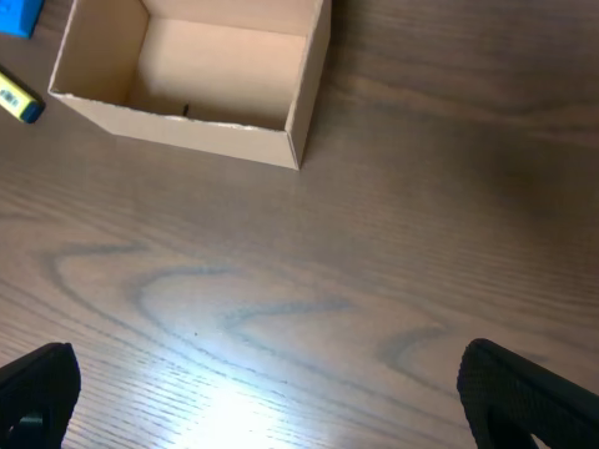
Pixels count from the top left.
distance from camera to the surface at column 384, row 261, in inches? Leave out the unit.
14.2
What's the spatial distance between the surface at column 525, row 336 and the surface at column 384, row 261, in inches? Leave out the unit.
5.0
please estimate depth for the surface at column 542, row 46
(in inches) Leave out the unit.
14.8
Is it more than 20 inches from the camera to the surface at column 407, row 235? Yes or no?
No.
